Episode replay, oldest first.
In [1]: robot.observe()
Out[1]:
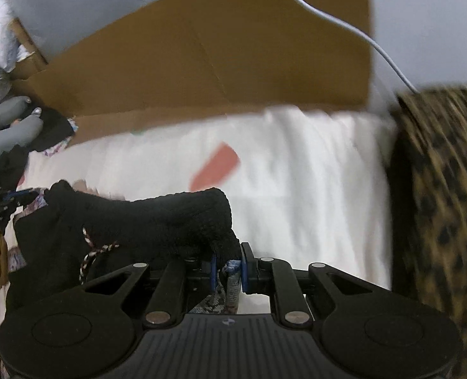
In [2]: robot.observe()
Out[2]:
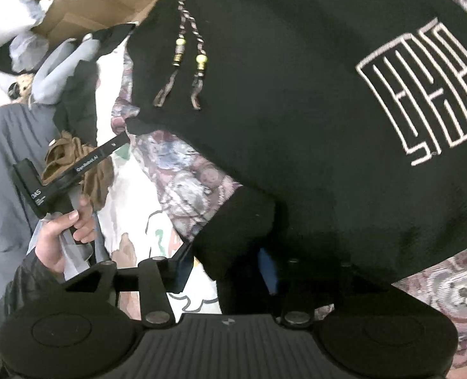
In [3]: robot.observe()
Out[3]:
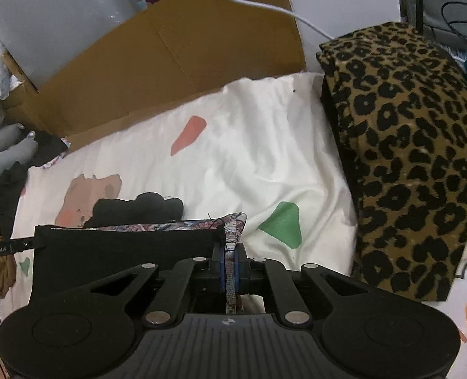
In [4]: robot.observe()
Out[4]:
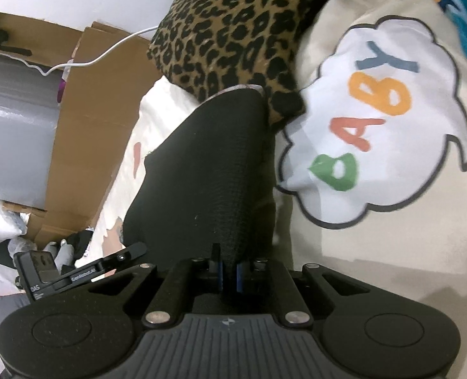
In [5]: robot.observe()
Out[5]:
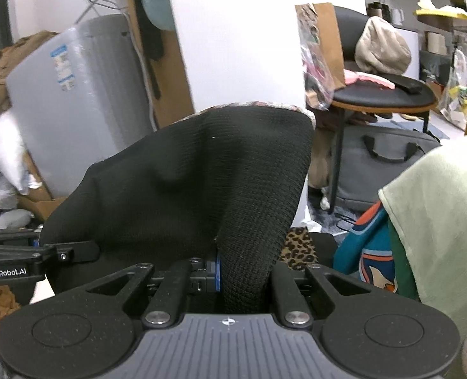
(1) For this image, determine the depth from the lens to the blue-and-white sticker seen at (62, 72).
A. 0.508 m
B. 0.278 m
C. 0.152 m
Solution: A.
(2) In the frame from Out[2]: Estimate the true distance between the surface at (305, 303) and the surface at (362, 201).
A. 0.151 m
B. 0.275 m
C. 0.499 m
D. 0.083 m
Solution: D.
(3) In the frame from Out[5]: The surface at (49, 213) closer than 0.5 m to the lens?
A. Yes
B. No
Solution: B.
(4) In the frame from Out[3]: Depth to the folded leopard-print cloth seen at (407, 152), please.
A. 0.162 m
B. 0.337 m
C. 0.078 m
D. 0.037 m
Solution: A.
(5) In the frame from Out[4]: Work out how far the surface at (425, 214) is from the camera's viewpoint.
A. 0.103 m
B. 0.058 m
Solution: A.
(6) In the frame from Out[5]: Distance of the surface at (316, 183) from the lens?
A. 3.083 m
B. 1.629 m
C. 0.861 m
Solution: C.
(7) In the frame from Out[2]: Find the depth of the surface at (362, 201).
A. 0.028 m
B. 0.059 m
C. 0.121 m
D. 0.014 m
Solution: C.
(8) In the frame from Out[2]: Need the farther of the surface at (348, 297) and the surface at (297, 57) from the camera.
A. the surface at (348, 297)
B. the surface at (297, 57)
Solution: B.
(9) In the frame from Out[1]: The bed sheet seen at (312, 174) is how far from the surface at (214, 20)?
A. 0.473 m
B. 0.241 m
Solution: B.
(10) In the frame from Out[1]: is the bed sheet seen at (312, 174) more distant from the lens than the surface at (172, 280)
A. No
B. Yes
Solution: B.
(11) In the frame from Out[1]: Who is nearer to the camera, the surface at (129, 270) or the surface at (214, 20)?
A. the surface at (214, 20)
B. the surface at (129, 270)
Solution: B.
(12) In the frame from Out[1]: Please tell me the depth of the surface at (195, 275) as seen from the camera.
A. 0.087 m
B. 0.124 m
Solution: A.
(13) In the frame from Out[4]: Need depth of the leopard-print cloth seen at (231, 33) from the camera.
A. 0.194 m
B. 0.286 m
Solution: A.
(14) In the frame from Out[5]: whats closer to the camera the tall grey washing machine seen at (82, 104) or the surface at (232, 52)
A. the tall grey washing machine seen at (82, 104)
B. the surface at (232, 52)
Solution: B.
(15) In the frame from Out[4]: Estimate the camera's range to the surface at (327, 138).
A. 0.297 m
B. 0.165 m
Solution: B.
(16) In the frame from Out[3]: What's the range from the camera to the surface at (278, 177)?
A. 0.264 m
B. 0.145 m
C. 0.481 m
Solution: A.
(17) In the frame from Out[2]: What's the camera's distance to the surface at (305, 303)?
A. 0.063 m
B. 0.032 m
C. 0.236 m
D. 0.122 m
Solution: A.
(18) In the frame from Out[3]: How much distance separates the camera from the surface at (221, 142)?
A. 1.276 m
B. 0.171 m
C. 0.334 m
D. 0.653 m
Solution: C.
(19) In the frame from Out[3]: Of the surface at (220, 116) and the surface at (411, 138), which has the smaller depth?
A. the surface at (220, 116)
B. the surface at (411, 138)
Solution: B.
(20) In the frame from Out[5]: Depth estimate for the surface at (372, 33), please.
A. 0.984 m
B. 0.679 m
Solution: B.
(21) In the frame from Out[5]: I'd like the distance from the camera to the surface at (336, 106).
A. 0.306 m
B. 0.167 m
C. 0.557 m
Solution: C.
